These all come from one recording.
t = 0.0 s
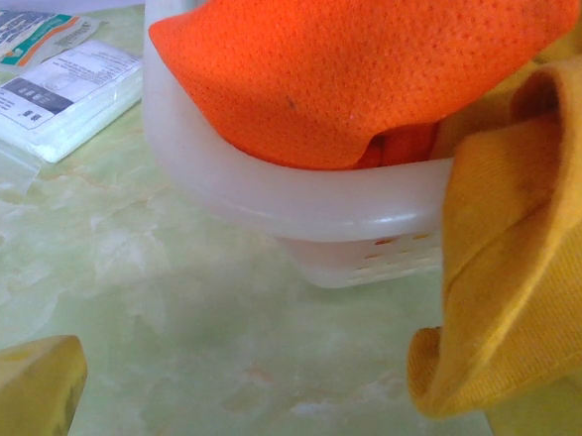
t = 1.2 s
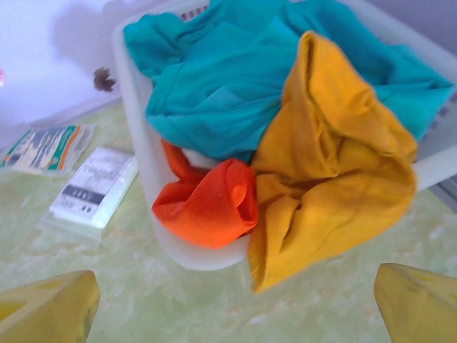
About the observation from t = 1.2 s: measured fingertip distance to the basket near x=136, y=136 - 17.3 cm
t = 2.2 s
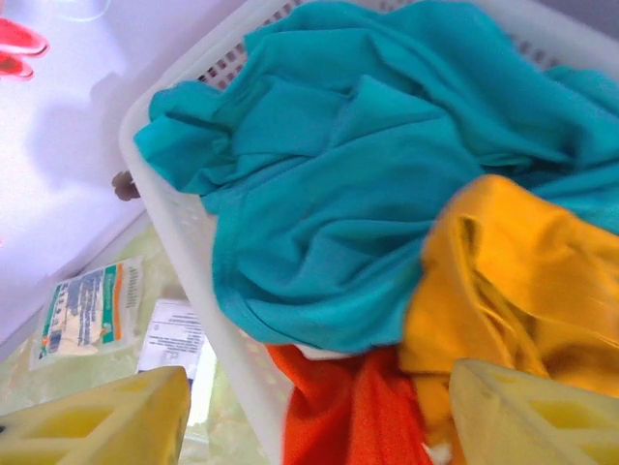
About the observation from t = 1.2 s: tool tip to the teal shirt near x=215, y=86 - 18.8 cm
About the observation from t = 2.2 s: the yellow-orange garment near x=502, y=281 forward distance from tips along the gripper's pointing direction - 5.3 cm
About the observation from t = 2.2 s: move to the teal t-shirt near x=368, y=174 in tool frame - Right by 2.9 cm, then up by 1.4 cm, then forward by 13.4 cm
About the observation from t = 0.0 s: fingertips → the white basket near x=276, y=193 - 4.0 cm
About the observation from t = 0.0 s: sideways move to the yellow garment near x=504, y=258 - Right by 3.5 cm
